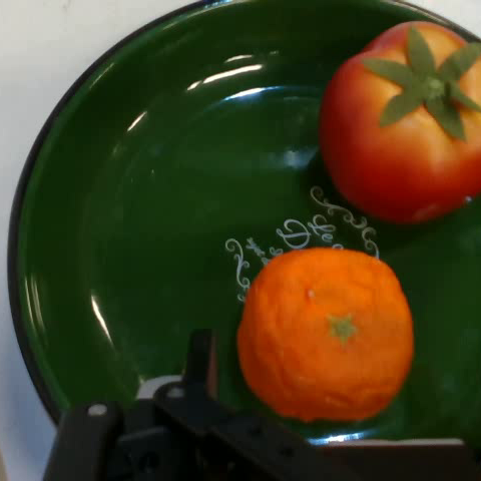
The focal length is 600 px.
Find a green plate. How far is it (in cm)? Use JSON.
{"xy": [145, 201], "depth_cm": 26.3}
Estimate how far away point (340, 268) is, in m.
0.205
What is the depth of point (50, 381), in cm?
21.0
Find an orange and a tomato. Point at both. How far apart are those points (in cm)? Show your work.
Orange: at (325, 333), depth ≈ 19.6 cm
Tomato: at (419, 117), depth ≈ 20.9 cm
Offset in the image plane ≈ 8.0 cm
Depth offset = 20.9 - 19.6 = 1.3 cm
Straight-line distance = √(offset in the image plane² + depth offset²) = √(8.0² + 1.3²) = 8.1 cm
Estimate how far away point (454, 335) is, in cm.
24.4
